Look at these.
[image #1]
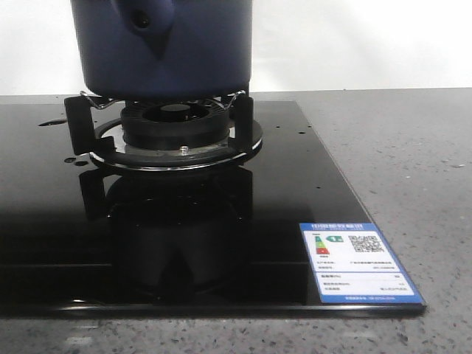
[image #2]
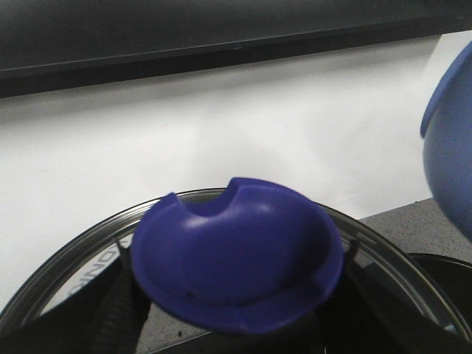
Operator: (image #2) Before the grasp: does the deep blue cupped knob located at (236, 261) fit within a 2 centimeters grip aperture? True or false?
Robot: False.
